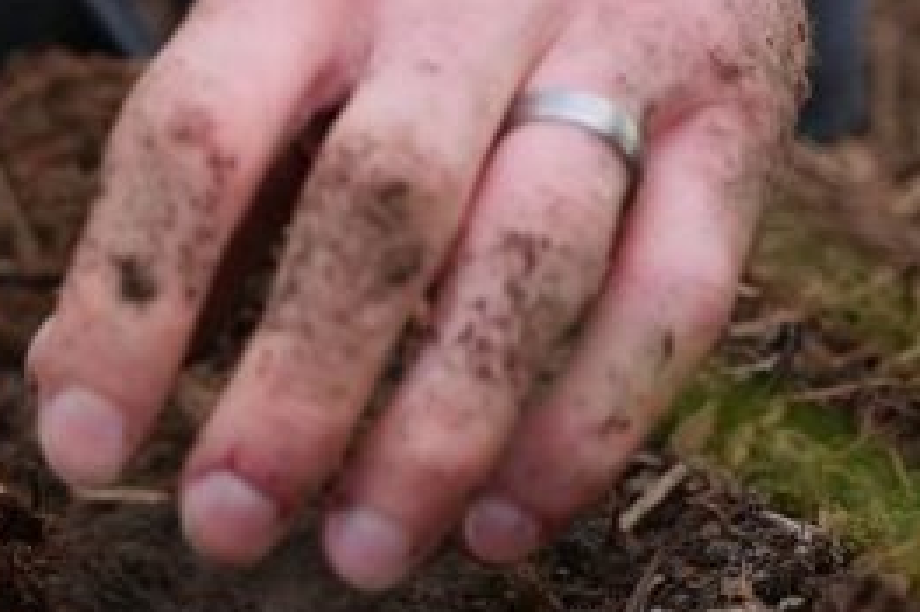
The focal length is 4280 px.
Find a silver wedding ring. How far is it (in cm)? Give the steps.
Location: (585, 120)
Edge pixels: (519, 96), (641, 141)
Apparent size = sqrt((641 - 519)**2 + (141 - 96)**2) = 130 px
True size ~ 2.0 cm
Depth = focal length * true size / apparent size = 4280 * 2.0 / 130 = 65.8 cm
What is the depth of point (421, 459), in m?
0.655
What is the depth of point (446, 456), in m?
0.655
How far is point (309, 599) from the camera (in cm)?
84.0
